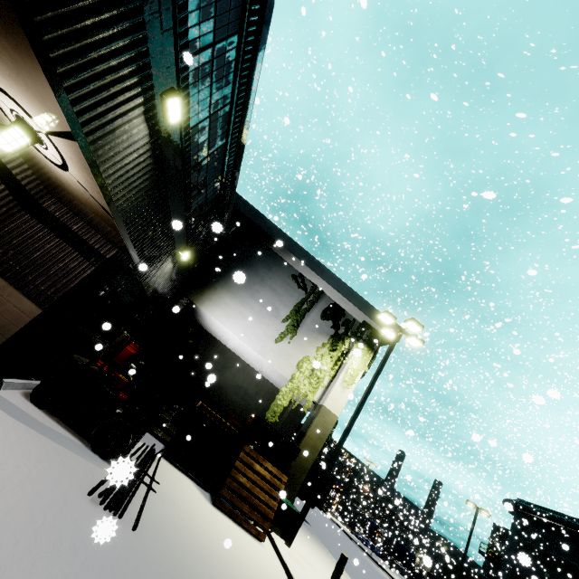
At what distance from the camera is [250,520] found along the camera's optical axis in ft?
33.4

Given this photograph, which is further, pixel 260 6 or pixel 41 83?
pixel 260 6

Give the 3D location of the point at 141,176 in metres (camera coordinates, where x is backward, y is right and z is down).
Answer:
(-5.59, -2.86, -2.17)

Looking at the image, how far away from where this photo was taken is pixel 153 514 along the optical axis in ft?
18.4

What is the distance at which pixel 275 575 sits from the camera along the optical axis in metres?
7.29

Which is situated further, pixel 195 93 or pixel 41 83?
pixel 195 93

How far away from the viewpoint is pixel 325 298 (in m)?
16.1

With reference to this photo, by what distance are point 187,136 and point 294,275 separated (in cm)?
1056

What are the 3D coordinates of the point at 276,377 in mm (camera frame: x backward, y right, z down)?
(-15688, -711, 4780)

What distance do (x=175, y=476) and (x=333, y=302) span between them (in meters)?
10.7

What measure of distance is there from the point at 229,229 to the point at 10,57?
12363 millimetres

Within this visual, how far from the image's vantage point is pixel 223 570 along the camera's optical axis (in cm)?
561

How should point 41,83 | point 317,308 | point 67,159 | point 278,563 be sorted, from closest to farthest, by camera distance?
point 41,83, point 67,159, point 278,563, point 317,308

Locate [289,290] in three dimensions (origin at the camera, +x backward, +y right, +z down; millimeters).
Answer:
(-15586, -24, 73)

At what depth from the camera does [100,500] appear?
15.0 ft

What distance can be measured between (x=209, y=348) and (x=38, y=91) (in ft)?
50.8

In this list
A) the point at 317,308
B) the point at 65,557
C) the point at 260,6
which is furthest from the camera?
the point at 317,308

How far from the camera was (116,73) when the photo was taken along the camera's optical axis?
377cm

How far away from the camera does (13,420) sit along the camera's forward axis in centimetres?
505

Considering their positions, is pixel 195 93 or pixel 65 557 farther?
pixel 195 93

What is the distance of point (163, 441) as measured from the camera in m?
11.4

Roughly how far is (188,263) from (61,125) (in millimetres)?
8410

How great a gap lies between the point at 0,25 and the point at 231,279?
41.0 ft
